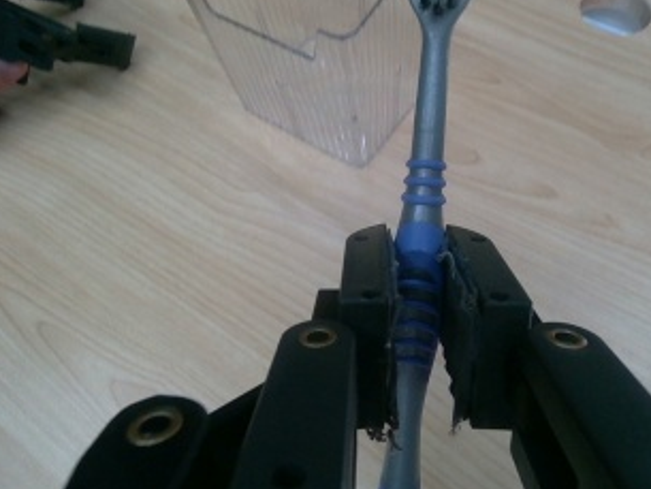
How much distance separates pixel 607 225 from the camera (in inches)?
9.83

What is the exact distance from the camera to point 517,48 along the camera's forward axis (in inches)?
12.28

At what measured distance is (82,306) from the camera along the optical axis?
0.275 metres

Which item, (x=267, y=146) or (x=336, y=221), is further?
(x=267, y=146)

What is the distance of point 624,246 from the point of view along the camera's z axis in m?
0.243

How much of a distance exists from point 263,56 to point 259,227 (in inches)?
3.73

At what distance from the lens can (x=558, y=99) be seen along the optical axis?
11.42 inches

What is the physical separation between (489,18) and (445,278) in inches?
11.89

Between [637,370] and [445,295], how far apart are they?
0.185 meters

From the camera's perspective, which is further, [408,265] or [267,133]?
[267,133]

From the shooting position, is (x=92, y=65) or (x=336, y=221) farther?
(x=92, y=65)

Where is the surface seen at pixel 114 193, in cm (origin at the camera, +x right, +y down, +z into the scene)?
(-13.3, -3.2, 30.6)

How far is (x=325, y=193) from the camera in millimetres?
284

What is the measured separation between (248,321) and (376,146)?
0.422 ft

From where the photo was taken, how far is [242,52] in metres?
0.251

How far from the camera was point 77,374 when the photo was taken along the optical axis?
0.258m

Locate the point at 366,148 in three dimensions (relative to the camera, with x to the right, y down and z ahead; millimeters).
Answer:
(24, -56, 272)

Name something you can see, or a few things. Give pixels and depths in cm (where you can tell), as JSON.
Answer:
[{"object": "clear plastic box", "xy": [295, 62]}, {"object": "grey toothbrush", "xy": [425, 118], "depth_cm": 10.6}]
